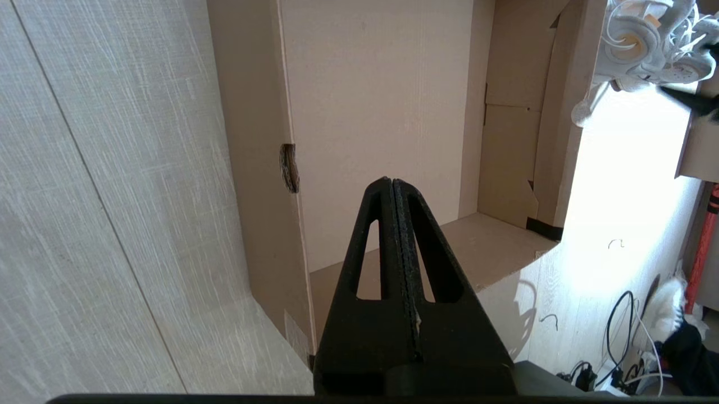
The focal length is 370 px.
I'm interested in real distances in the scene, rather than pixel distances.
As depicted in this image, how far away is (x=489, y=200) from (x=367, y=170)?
0.173 m

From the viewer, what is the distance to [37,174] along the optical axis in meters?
0.231

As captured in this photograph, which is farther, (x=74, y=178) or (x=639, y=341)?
(x=639, y=341)

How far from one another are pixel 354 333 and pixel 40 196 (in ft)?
0.858

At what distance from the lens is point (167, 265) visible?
0.292m

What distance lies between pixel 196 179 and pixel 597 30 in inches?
13.51

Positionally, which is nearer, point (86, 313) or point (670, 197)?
point (86, 313)

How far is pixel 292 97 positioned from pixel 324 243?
5.25 inches

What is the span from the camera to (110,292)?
274 mm

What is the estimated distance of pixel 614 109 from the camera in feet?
1.992

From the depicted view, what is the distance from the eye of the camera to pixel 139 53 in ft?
0.787

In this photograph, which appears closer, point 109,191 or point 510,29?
point 109,191

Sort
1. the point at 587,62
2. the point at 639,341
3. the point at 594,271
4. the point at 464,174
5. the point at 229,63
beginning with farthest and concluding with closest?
1. the point at 639,341
2. the point at 594,271
3. the point at 464,174
4. the point at 587,62
5. the point at 229,63

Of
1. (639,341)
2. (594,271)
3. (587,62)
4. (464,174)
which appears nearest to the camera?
(587,62)

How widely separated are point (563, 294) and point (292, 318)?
0.653 m

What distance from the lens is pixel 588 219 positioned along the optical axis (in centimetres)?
67.4

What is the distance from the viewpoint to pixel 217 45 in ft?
0.820

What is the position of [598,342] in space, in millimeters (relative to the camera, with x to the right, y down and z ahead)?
(595, 333, 892)

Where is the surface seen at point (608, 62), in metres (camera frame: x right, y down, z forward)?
(0.270, -0.158, 0.388)

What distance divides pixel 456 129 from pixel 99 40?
0.311 m

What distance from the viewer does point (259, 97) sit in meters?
0.195

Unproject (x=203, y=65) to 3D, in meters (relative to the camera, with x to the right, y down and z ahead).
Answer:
(-0.112, -0.103, 0.261)

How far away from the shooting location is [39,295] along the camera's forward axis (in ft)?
0.821
